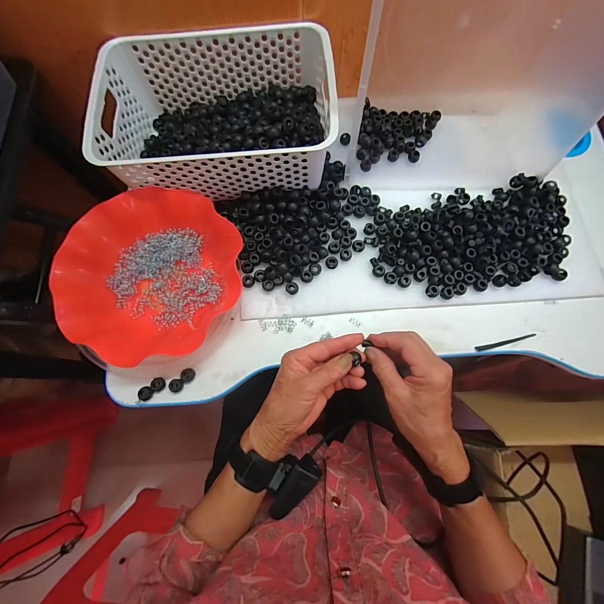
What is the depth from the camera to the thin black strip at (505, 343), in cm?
40.5
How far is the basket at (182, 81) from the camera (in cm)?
42.5
